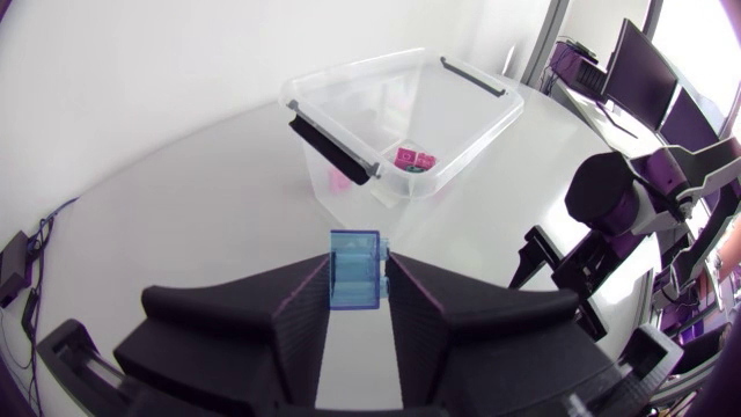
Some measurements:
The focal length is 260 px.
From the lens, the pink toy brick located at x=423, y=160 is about 16.6 in away.
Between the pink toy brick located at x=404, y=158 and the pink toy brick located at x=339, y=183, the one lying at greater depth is the pink toy brick located at x=404, y=158.
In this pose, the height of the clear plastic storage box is 6.9 in.
